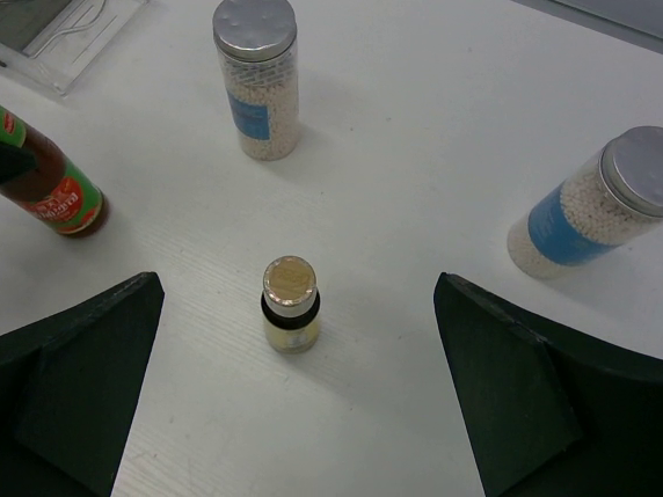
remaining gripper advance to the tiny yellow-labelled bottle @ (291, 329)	48mm
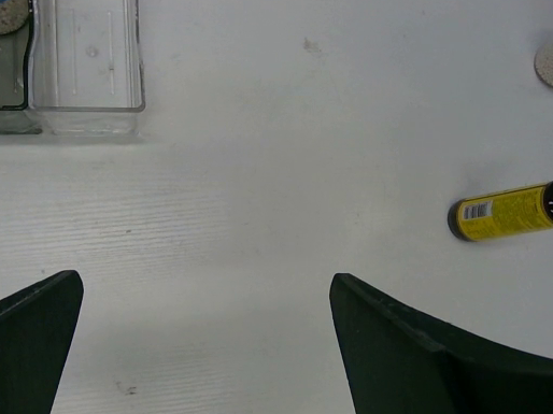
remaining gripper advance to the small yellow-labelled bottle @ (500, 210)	158mm
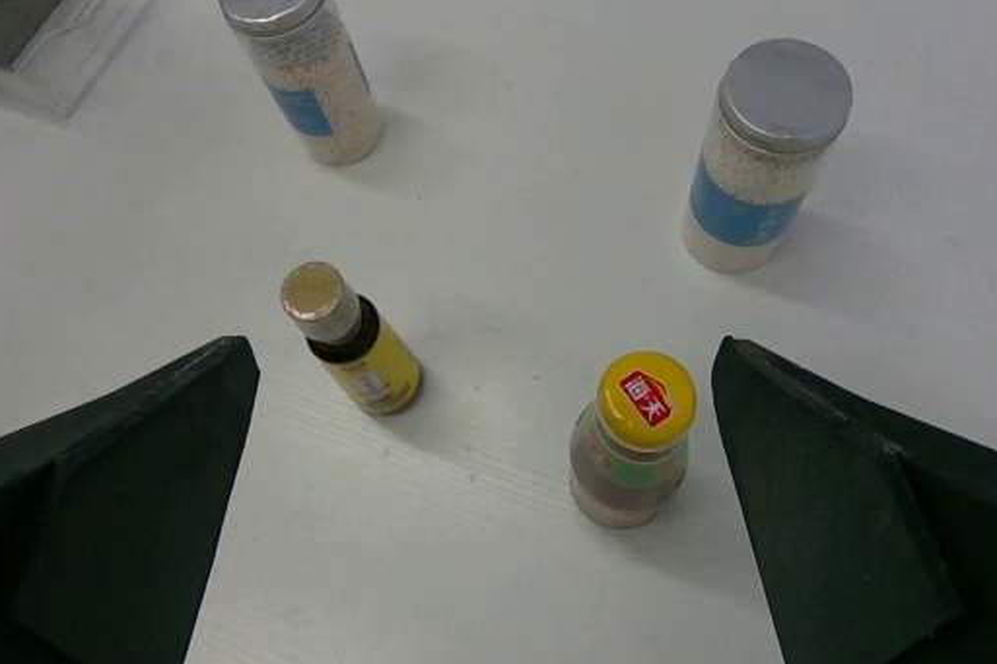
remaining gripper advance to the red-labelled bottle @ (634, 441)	34mm
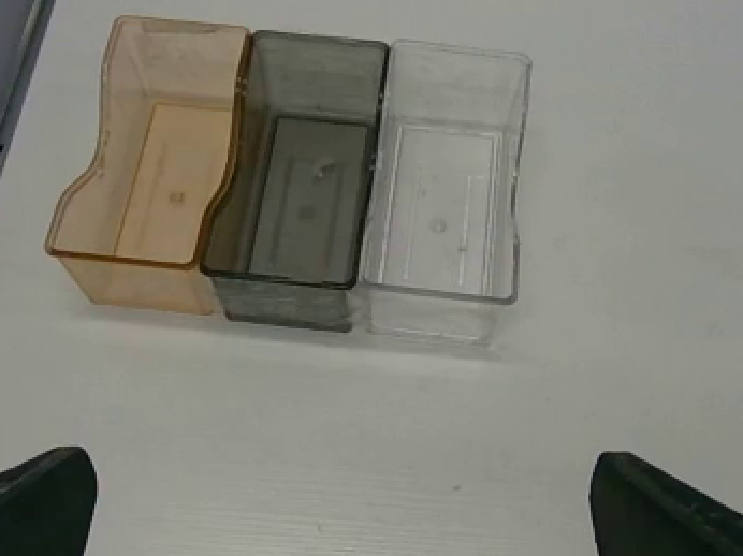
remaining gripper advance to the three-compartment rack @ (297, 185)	332mm
